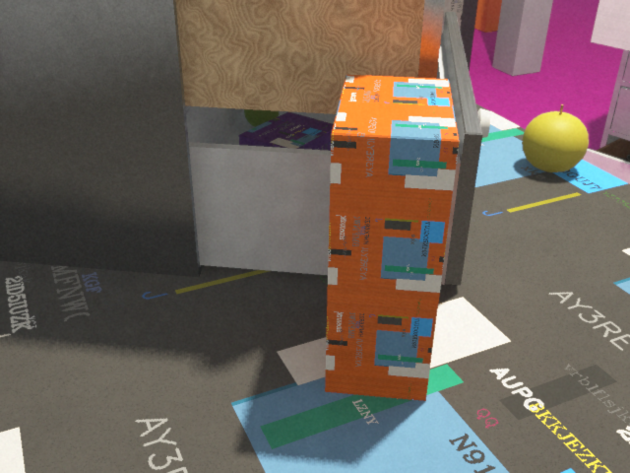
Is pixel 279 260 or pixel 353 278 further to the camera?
pixel 279 260

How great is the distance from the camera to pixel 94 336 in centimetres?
47.1

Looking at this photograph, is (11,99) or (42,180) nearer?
(11,99)

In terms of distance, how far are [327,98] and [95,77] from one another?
0.157 meters

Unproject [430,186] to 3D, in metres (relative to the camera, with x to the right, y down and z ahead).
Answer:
(0.059, -0.025, 0.346)

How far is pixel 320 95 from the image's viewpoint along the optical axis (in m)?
0.456

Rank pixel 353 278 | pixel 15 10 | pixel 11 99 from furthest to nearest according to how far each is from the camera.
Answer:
1. pixel 11 99
2. pixel 15 10
3. pixel 353 278

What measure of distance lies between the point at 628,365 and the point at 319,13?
0.306m

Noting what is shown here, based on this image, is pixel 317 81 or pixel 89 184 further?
pixel 89 184

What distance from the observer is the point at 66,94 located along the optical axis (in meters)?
0.469

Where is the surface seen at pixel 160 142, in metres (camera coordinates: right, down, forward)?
(-0.108, -0.066, 0.479)

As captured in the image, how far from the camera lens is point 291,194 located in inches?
19.59

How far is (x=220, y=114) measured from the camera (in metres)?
0.729

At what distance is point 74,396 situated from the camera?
0.421 metres

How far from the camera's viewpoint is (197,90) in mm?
466

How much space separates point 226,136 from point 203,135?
9.3 cm

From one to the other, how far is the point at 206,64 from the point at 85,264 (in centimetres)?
19.7

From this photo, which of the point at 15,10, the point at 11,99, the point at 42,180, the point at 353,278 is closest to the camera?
the point at 353,278

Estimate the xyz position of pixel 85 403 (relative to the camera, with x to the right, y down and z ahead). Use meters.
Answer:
(-0.141, 0.102, 0.416)

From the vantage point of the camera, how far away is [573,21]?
386.4 centimetres

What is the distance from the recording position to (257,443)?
1.280 ft

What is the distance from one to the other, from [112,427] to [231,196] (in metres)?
0.185

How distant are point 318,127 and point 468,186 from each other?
0.875 feet
